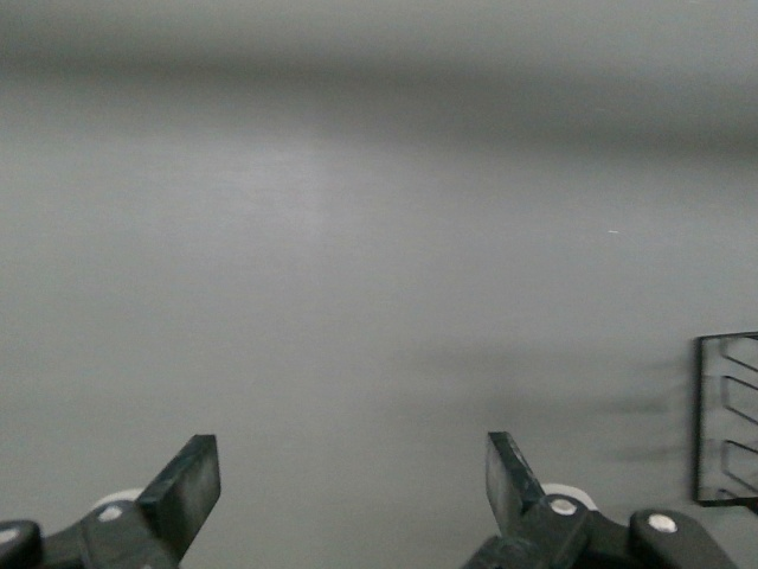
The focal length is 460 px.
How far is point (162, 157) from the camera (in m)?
0.57
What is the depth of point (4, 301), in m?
0.58
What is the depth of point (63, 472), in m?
0.60
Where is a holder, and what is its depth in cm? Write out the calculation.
Pixel: (725, 417)
Edges: (724, 334), (724, 505)
Span in pixels = 505 − 334 = 171 px
Real span ≈ 23.1 cm
Distance = focal length × real span ÷ span in pixels = 460 × 23.1 ÷ 171 = 62.1 cm
